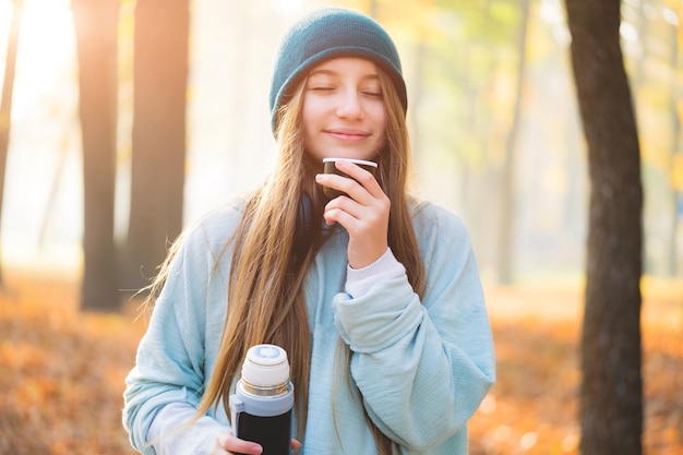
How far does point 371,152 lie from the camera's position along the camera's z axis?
2.09 m

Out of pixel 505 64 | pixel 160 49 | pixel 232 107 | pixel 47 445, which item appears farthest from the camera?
pixel 232 107

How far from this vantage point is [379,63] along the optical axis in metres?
2.04

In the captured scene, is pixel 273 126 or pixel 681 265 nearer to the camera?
pixel 273 126

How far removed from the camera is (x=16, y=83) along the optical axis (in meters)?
9.15

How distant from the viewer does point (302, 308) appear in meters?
1.95

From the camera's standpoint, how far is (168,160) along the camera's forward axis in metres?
7.31

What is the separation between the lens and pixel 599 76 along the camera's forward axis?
11.5 ft

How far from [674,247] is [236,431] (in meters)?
30.3

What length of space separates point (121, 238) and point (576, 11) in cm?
901

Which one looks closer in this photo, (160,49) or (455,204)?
(160,49)

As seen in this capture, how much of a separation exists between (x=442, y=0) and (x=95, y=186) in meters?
8.37

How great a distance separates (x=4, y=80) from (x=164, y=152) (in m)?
3.07

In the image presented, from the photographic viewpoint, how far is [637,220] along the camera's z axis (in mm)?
3662

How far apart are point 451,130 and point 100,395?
2010cm

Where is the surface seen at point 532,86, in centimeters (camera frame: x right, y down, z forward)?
(822, -604, 2838)

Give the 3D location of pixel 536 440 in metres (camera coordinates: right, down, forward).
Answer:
(1.68, 1.84, 5.71)

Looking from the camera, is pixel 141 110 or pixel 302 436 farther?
pixel 141 110

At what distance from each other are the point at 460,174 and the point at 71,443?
28447mm

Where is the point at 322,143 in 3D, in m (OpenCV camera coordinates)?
(-0.06, -0.26, 2.07)

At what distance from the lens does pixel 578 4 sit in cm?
343

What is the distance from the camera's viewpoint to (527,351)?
8766 mm

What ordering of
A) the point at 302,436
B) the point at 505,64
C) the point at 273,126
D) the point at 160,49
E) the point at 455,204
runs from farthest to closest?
1. the point at 455,204
2. the point at 505,64
3. the point at 160,49
4. the point at 273,126
5. the point at 302,436
